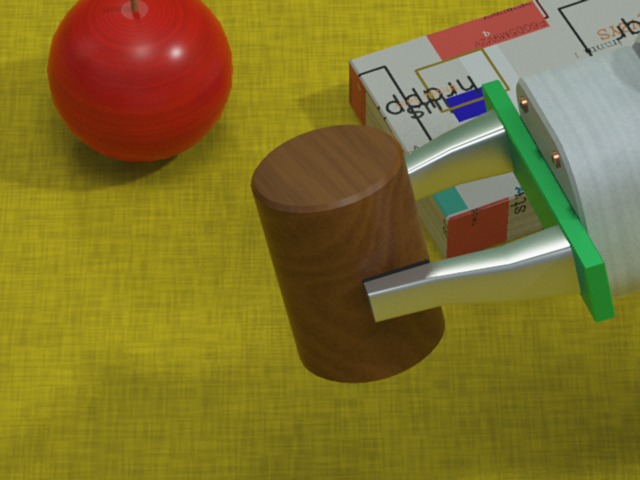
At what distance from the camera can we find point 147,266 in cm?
94.6

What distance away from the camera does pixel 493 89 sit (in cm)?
79.9

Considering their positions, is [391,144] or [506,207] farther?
[506,207]

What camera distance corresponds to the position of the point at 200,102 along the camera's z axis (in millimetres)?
944

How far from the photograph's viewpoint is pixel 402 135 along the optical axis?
3.124 ft

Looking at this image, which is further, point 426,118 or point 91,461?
point 426,118

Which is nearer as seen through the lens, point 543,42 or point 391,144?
point 391,144

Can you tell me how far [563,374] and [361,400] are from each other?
0.071m

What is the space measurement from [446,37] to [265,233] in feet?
0.847

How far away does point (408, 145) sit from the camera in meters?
0.949

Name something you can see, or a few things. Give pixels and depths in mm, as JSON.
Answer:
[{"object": "cylinder", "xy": [340, 241], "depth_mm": 729}]

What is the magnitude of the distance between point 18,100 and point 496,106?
10.57 inches

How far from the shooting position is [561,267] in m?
0.723

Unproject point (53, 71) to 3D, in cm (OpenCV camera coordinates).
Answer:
(-9.6, -6.1, 95.0)

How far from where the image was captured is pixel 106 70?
36.74 inches

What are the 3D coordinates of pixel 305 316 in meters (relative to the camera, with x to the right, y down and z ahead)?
(-0.004, 0.022, 0.749)

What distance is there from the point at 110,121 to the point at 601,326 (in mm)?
189

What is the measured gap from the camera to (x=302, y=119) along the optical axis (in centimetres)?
99.1
